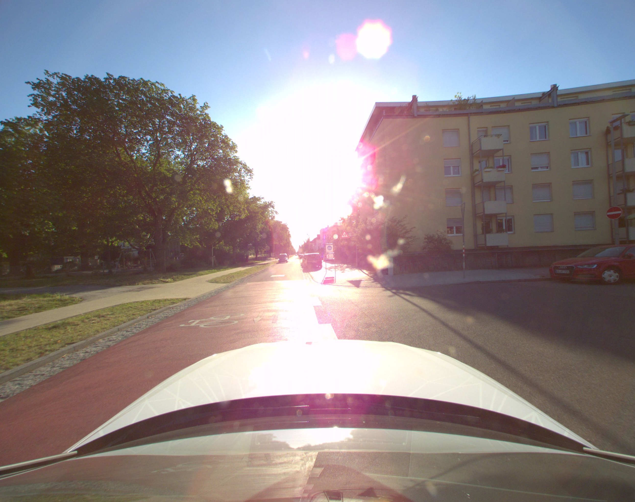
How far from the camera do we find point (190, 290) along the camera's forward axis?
11521 millimetres

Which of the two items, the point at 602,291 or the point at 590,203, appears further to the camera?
the point at 590,203

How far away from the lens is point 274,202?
173ft

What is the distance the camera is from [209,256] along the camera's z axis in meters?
30.1

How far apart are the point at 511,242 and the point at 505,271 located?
1211cm

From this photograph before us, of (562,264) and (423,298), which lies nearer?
(423,298)

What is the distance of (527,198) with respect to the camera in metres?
21.6

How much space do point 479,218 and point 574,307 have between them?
1899 cm

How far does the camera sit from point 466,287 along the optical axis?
9130mm

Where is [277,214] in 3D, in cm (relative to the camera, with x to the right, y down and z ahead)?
(-1008, -781, 5345)

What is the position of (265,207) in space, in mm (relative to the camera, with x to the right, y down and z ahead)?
(-12238, -9126, 51864)

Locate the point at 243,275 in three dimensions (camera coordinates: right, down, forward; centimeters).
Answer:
(-646, 211, 1958)

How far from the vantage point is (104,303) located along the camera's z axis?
27.8 ft

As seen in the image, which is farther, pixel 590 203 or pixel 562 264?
pixel 590 203

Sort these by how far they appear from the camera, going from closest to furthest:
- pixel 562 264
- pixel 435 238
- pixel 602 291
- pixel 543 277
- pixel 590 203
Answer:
1. pixel 602 291
2. pixel 562 264
3. pixel 543 277
4. pixel 435 238
5. pixel 590 203

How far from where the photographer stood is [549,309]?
5460 millimetres

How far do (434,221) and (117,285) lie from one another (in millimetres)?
23654

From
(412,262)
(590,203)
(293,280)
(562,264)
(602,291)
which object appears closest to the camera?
(602,291)

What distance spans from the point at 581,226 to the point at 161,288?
32.8m

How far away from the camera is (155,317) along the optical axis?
6.41m

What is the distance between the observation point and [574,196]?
21.2m

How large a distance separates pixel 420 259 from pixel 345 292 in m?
6.29

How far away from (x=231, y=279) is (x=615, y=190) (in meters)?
32.7
